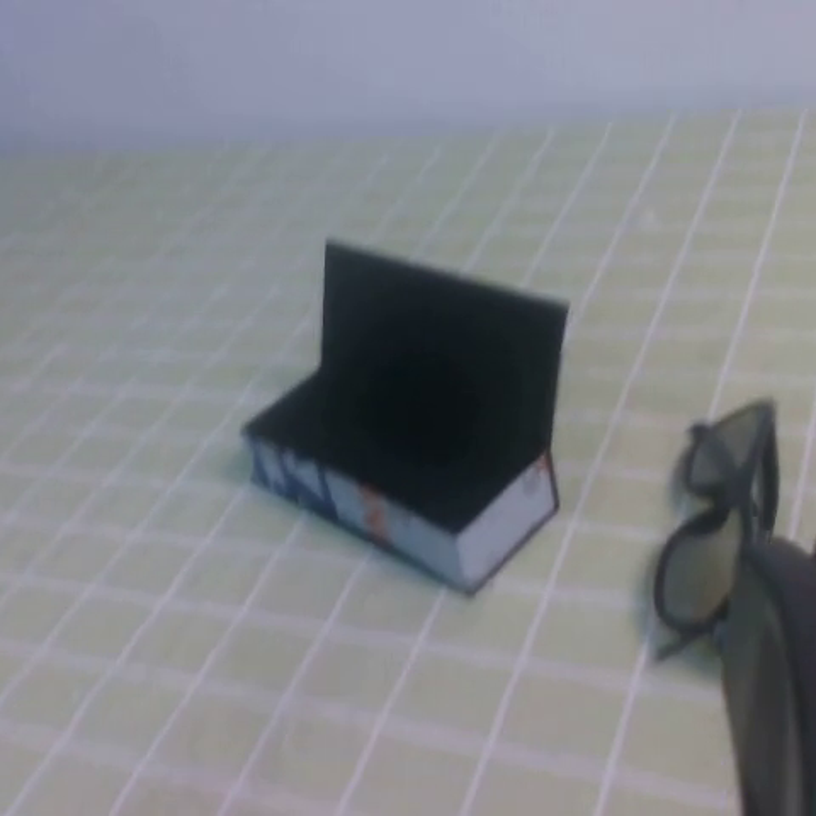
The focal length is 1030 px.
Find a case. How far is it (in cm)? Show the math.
Location: (413, 417)
Edge pixels: (369, 538), (483, 282)
Size in pixels = sqrt((483 - 369)^2 + (538 - 282)^2) = 280 px
Real size ≈ 14.0 cm
Distance = focal length * real size / size in pixels = 1030 * 14.0 / 280 = 51.5 cm
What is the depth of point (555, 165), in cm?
80.4
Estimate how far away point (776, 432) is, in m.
0.514
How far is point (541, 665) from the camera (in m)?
0.440
